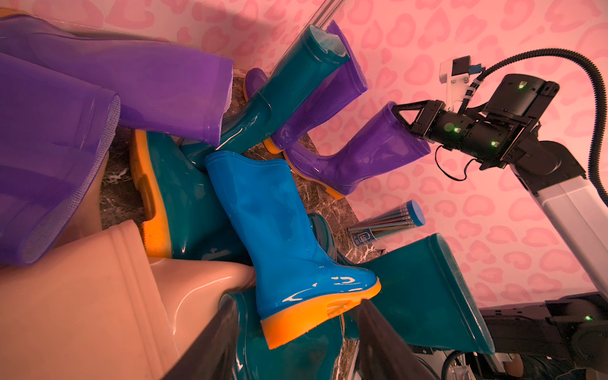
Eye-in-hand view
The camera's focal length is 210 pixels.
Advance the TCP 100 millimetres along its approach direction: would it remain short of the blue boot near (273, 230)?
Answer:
yes
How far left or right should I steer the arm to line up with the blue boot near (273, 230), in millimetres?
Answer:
left: 33 millimetres
